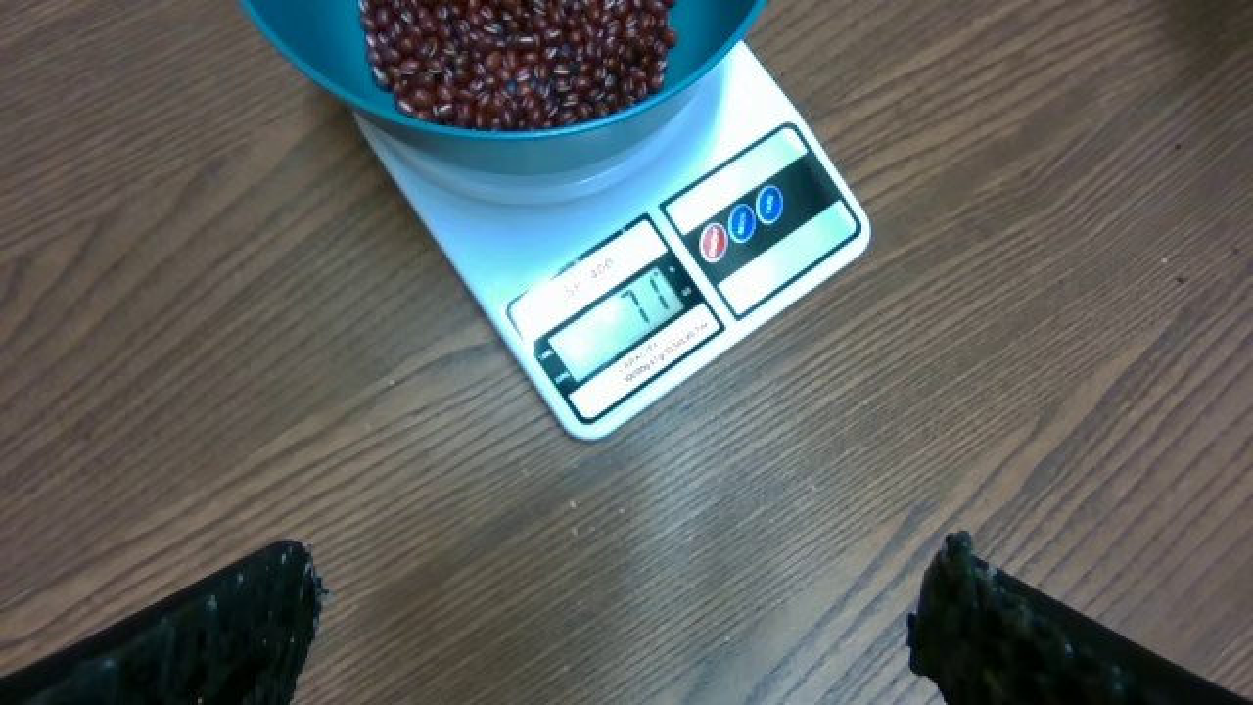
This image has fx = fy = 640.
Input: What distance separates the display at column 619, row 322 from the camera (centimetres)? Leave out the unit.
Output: 24.7
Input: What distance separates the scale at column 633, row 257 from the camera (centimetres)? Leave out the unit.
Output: 24.9
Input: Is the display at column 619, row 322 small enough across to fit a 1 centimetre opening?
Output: no
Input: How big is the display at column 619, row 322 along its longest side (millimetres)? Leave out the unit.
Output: 51
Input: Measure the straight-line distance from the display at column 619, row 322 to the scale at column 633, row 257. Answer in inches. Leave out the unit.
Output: 1.0
